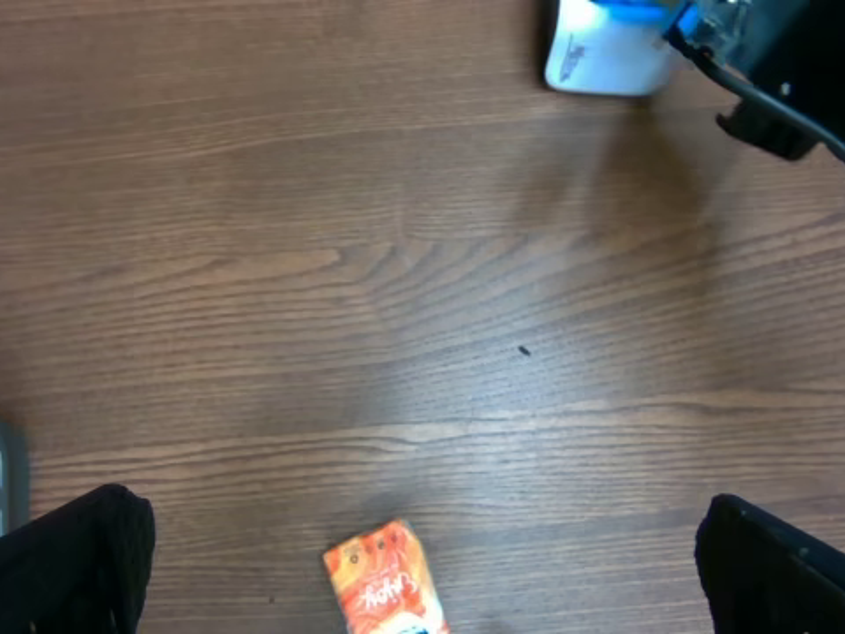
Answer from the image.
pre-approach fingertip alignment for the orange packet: left: 0.9in; down: 7.7in
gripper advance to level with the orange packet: 6.1in
